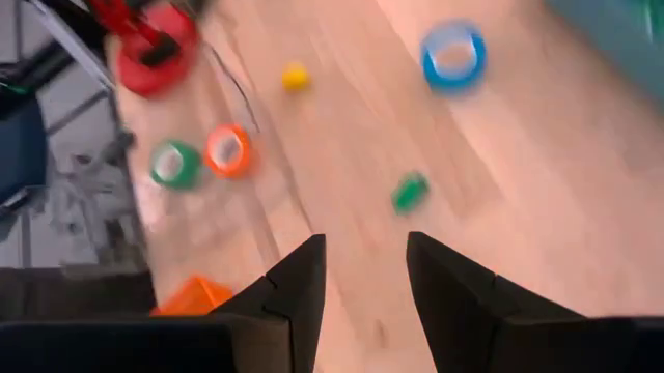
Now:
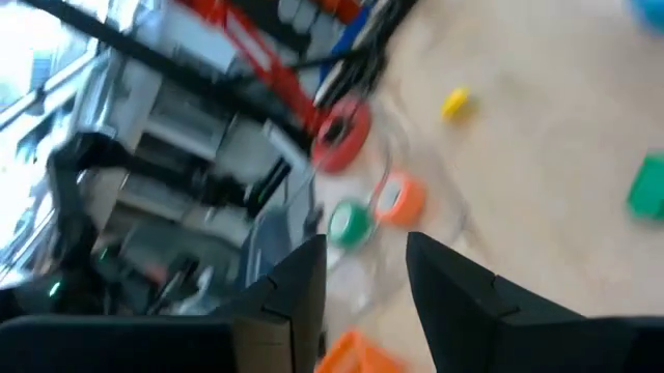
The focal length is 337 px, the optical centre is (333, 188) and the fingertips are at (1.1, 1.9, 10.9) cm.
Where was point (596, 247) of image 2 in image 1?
[371, 223]
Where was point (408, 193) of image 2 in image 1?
[244, 151]
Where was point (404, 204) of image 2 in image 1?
[241, 163]
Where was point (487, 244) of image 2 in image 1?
[308, 210]
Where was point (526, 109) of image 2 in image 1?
[348, 107]
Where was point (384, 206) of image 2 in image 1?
[219, 158]
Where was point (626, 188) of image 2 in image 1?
[391, 191]
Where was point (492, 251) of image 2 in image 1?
[311, 216]
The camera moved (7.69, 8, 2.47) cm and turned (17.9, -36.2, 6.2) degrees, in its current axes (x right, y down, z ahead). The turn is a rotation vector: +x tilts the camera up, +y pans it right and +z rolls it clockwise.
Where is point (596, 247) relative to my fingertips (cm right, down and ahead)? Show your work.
Same point in image 1: (371, 223)
Lens distortion: small
With the camera's turn undone = (371, 223) rotated by (-17.9, 36.2, -6.2) degrees = (681, 355)
Disparity in y = 355 - 247 = 108 px
Pixels from centre = 355 - 188 = 167 px
Depth = (focal length · move down - pixels from centre · move ahead) / disparity = (337 · 8 - 167 · 2.47) / 108 = (2696 - 412.49) / 108 = 2283.51 / 108 = 21.1 cm
Right of the camera ≈ 16.7 cm
Down from the camera ≈ 3.7 cm
Offset = (right, down, depth) - fingertips = (16.7, 3.7, 21.1) - (1.1, 1.9, 10.9) = (15.6, 1.8, 10.2) cm
Between the fingers? no
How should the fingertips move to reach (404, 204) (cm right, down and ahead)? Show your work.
Same point in image 1: (241, 163)
Lens distortion: small
With the camera's turn undone = (241, 163) rotated by (-17.9, 36.2, -6.2) degrees = (468, 273)
Disparity in y = 273 - 204 = 69 px
Pixels from centre = 273 - 188 = 85 px
Depth = (focal length · move down - pixels from centre · move ahead) / disparity = (337 · 8 - 85 · 2.47) / 69 = (2696 - 209.95) / 69 = 2486.05 / 69 = 36.0 cm
Right of the camera = (x - centre x) · depth / focal length = (404 - 333) · 36.0 / 337 = 7.6 cm
Down from the camera = (y - centre y) · depth / focal length = (204 - 188) · 36.0 / 337 = 1.7 cm
Offset = (right, down, depth) - fingertips = (7.6, 1.7, 36.0) - (1.1, 1.9, 10.9) = (6.5, -0.2, 25.1) cm
Between the fingers? no
